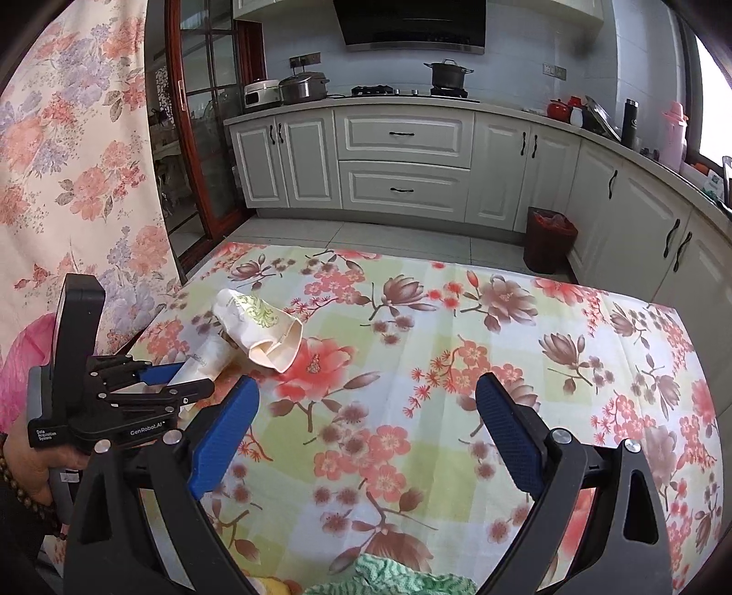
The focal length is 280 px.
camera to the dark red bin seen at 549,238 distance pls
Answer:
115.2 centimeters, roughly.
Let me know whether point 287,239 is farther from the camera than 400 centimeters. (yes/no)
Answer:
No.
What's the depth of point 429,297 in this frame?
Answer:
It's 31.4 centimeters away.
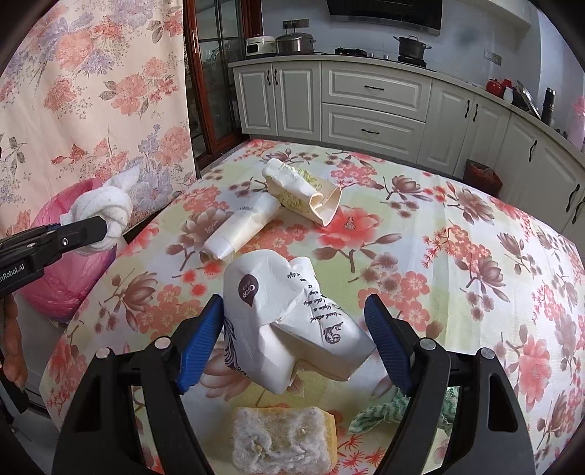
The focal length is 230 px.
camera to the green patterned cloth scrap seen at 380,413 distance pls
Answer:
10.7 centimeters, roughly.
Let me know whether the floral tablecloth-covered table seen at 456,255 is farther from the camera than 8.9 centimeters. (yes/no)
Answer:
Yes.
What's the depth of point 435,124 in this frame?
Answer:
It's 111.2 centimeters away.
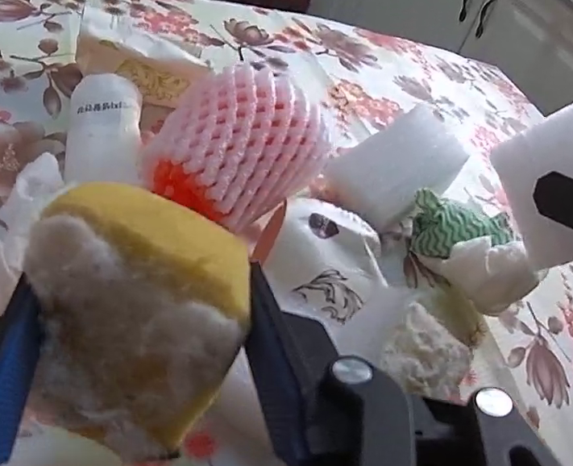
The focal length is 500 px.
camera to point 115,407 distance pls
Answer:
10.9 centimeters, roughly.
Let me know whether point 18,159 is farther from the camera than 11 centimeters. (yes/no)
Answer:
Yes.
What's the depth of the worn yellow sponge seen at 138,312 in this frame?
Answer:
It's 10.6 centimeters away.
